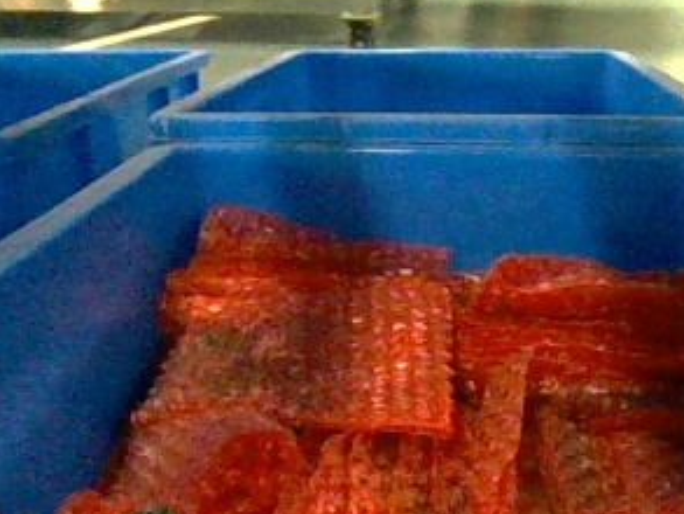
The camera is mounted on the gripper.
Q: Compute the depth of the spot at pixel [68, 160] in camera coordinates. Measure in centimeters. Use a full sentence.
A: The spot at pixel [68, 160] appears at a camera distance of 69.1 centimeters.
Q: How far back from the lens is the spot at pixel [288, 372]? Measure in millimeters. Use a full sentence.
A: The camera is separated from the spot at pixel [288, 372] by 421 millimeters.
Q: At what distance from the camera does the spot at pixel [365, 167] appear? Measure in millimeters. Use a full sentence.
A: Along the camera's viewing axis, the spot at pixel [365, 167] is 546 millimeters out.
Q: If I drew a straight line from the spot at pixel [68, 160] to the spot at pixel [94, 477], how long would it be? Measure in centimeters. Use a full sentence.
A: Measured in 3D, the distance from the spot at pixel [68, 160] to the spot at pixel [94, 477] is 33.8 centimeters.
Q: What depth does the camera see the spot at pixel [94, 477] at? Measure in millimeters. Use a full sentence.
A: Relative to the camera, the spot at pixel [94, 477] sits at a depth of 405 millimeters.
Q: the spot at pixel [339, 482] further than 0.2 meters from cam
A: Yes.
